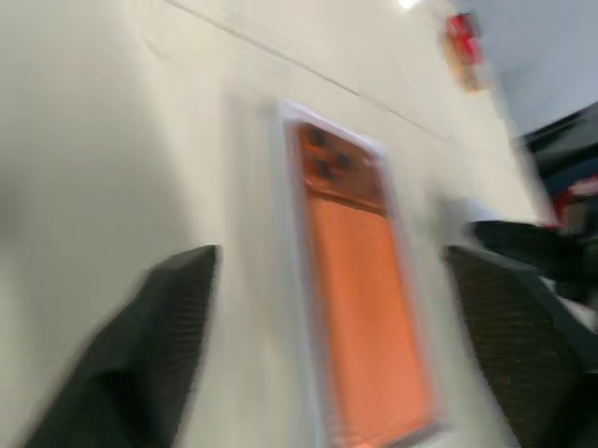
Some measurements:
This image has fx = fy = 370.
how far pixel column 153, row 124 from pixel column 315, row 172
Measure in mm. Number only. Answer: 93
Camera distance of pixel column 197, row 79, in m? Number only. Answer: 0.190
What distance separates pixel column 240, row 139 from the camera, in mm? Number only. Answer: 196
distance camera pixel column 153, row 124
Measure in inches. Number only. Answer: 6.4
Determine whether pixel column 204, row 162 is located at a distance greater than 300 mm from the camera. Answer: No.
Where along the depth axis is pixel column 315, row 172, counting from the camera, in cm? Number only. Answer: 21.8
